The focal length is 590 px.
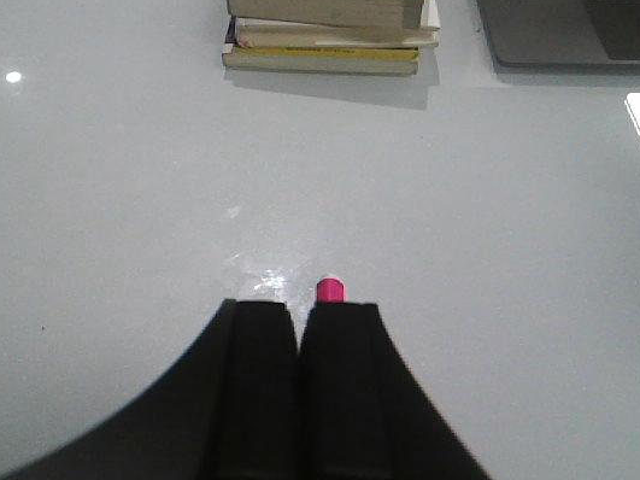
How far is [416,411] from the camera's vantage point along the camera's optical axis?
0.09 metres

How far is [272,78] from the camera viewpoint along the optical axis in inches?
18.06

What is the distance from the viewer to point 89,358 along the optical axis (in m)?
0.31

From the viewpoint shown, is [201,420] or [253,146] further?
[253,146]

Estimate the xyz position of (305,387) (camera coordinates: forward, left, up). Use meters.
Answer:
(0.092, 0.002, -0.023)

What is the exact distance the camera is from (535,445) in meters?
0.29

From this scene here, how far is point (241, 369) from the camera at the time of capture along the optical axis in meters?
0.09

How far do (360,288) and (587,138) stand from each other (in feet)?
0.68

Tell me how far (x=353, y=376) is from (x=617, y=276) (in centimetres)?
31.0

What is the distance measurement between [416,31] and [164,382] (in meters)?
0.41

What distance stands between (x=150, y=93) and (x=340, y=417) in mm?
411

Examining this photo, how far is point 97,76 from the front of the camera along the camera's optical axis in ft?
1.50

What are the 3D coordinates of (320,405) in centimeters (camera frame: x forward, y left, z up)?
(8.5, 0.0, -2.3)

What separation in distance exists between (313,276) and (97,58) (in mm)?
274

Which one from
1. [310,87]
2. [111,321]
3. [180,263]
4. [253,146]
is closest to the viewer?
[111,321]

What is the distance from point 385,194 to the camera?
0.39 metres

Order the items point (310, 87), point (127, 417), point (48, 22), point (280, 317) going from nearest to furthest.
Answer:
point (127, 417), point (280, 317), point (310, 87), point (48, 22)

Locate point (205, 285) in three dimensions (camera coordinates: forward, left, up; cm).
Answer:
(34.3, 6.7, -2.6)

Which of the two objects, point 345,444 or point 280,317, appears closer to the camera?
point 345,444

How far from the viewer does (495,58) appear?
469 millimetres

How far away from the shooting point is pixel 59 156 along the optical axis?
0.40 meters

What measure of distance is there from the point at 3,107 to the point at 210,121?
157 mm

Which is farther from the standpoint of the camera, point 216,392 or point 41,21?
point 41,21
